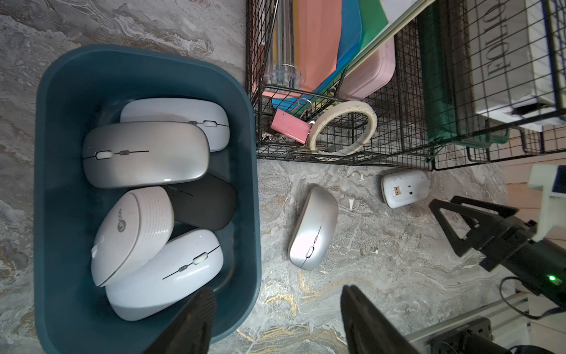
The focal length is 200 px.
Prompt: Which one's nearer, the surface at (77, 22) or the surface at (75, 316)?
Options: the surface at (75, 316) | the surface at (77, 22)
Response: the surface at (75, 316)

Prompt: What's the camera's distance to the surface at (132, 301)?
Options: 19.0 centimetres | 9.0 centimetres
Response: 19.0 centimetres

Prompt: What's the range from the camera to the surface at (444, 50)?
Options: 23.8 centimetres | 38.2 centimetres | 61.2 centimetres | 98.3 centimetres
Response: 23.8 centimetres

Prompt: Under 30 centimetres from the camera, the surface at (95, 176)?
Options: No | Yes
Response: Yes

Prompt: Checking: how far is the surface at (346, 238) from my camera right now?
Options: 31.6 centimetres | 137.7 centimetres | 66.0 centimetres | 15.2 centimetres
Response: 31.6 centimetres

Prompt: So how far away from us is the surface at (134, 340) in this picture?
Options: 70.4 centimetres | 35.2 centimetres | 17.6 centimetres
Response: 17.6 centimetres

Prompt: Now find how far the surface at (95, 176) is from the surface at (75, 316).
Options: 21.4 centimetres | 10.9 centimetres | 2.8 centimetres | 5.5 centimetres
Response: 10.9 centimetres

